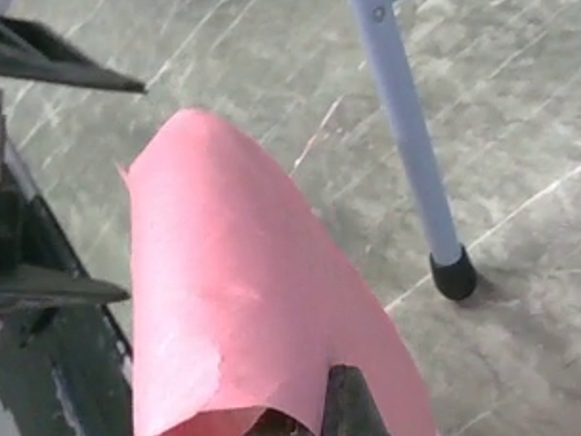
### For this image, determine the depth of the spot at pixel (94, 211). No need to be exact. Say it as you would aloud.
Sixty-four centimetres

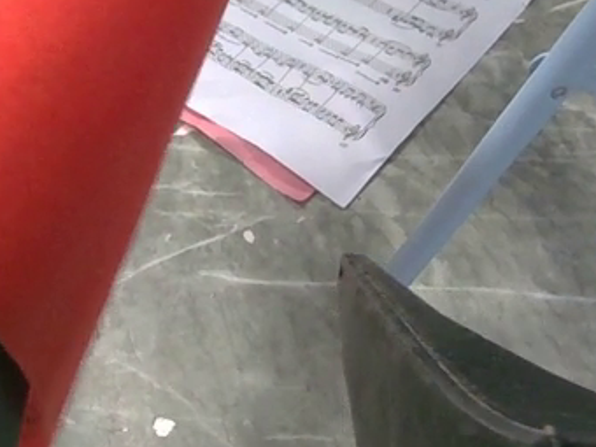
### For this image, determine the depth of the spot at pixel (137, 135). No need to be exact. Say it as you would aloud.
Fourteen centimetres

